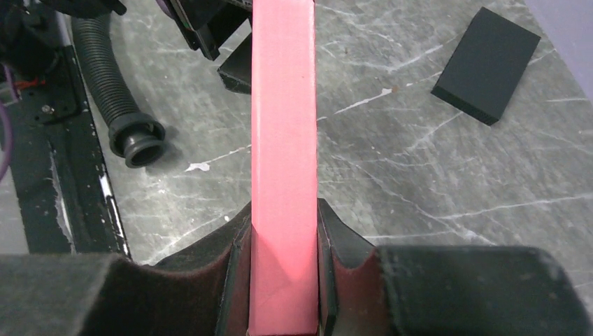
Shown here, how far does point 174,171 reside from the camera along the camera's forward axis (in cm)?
42.5

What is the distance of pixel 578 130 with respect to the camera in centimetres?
45.0

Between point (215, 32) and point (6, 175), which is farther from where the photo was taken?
point (6, 175)

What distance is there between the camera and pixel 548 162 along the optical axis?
1.437 feet

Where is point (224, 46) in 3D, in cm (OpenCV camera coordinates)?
(-12.1, -18.5, 46.8)

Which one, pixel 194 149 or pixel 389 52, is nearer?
pixel 194 149

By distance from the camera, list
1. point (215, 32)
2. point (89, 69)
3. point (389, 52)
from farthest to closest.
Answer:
point (389, 52), point (89, 69), point (215, 32)

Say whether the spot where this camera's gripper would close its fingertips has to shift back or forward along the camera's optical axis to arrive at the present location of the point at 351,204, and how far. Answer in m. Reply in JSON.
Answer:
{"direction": "forward", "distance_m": 0.270}

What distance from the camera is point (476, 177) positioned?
0.431 metres

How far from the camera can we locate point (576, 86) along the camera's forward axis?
466 millimetres

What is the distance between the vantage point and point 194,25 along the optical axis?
191 mm

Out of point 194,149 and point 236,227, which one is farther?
point 194,149

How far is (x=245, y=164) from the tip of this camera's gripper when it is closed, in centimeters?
29.0

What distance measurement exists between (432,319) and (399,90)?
0.468 m

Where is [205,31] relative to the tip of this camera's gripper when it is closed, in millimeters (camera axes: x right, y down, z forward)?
(-61, -112, 59)

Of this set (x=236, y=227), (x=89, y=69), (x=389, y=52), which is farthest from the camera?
(x=389, y=52)

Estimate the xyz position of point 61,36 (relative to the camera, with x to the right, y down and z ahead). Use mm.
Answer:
(-375, -202, 467)

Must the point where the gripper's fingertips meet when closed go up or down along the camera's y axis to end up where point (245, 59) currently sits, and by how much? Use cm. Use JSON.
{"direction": "up", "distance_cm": 9.6}

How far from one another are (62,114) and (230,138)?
0.799ft

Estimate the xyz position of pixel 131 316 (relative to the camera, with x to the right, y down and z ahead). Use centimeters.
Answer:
(-2.1, 1.9, 3.7)

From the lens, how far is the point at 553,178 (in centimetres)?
43.3

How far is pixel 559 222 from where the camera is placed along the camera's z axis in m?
0.420

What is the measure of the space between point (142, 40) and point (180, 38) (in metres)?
0.059

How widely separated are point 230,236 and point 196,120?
0.383 m

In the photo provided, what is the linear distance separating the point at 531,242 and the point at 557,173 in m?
0.112

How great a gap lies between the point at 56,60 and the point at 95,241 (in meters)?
0.272

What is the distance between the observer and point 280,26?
0.122m
